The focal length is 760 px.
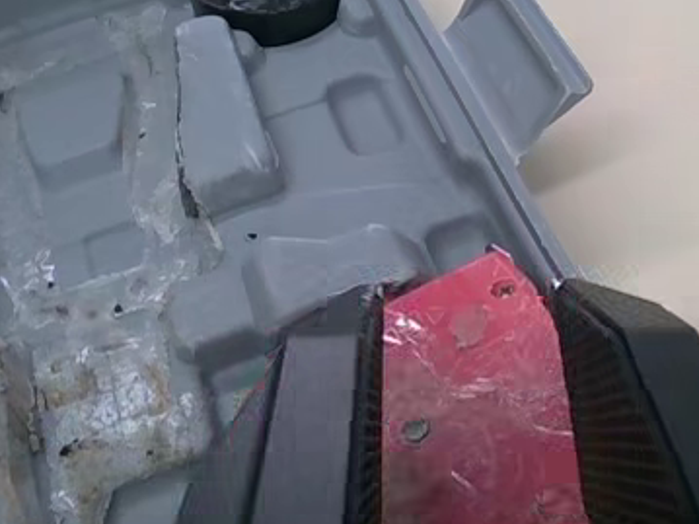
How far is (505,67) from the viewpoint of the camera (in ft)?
0.534

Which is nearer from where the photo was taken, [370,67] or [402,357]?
[402,357]

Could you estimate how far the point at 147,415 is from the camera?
0.152 metres

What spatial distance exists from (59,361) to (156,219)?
3.9 centimetres

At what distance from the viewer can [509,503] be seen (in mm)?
114

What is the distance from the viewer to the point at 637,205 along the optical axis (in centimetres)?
17.9

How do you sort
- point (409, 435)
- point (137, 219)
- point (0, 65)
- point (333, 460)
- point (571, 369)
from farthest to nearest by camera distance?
point (0, 65) → point (137, 219) → point (409, 435) → point (571, 369) → point (333, 460)

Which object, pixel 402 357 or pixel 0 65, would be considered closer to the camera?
pixel 402 357

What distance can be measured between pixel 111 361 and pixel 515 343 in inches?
3.25

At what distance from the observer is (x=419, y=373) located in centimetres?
13.0

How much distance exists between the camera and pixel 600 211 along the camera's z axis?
0.179m

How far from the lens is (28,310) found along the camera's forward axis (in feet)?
0.555

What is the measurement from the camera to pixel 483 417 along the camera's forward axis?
0.406ft

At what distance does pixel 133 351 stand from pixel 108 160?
55mm

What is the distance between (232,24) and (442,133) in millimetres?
65

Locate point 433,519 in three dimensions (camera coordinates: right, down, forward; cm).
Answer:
(1.3, 3.8, 11.4)

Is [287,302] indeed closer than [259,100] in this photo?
Yes

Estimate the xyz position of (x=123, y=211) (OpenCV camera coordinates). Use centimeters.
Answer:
(-5.3, -1.2, 18.3)

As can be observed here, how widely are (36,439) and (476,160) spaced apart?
105 millimetres

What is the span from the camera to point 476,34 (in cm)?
16.9

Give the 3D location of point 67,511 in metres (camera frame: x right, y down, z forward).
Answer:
(-0.051, 0.045, 0.142)

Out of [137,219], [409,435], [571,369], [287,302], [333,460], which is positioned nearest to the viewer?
[333,460]

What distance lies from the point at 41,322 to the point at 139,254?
2.5 cm
